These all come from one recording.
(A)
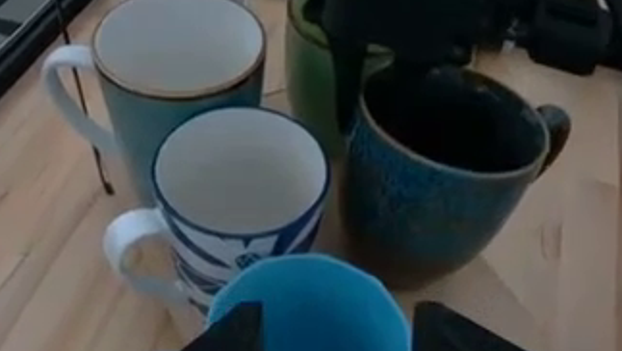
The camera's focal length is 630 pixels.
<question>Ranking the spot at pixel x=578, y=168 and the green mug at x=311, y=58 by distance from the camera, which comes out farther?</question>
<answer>the spot at pixel x=578, y=168</answer>
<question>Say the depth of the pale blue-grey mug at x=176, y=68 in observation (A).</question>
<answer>319 millimetres</answer>
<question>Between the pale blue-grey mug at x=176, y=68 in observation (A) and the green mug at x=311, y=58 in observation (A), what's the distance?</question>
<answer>92 millimetres</answer>
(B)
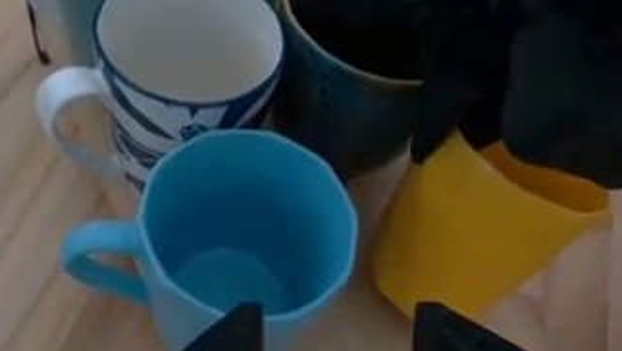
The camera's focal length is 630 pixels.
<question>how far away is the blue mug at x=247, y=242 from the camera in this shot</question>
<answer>322 millimetres</answer>
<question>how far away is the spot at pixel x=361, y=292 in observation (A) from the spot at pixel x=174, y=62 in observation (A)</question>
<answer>150 millimetres</answer>
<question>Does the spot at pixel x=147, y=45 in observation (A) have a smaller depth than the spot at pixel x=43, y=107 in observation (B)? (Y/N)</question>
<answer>N</answer>
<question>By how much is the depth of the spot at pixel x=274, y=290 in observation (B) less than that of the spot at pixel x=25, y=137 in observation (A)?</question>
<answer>170 millimetres</answer>
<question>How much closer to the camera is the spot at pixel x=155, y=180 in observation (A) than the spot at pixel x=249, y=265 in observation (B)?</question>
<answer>47 millimetres</answer>
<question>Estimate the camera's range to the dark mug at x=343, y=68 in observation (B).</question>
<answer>277 millimetres</answer>
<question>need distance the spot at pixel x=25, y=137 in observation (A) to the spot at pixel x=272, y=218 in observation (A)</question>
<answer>309 millimetres</answer>
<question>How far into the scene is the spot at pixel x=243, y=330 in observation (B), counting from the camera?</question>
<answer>91 millimetres</answer>
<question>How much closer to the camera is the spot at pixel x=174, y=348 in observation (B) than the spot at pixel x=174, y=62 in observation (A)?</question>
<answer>42 millimetres</answer>
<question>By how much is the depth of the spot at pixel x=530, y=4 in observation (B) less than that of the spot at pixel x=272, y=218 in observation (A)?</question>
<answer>73 millimetres</answer>
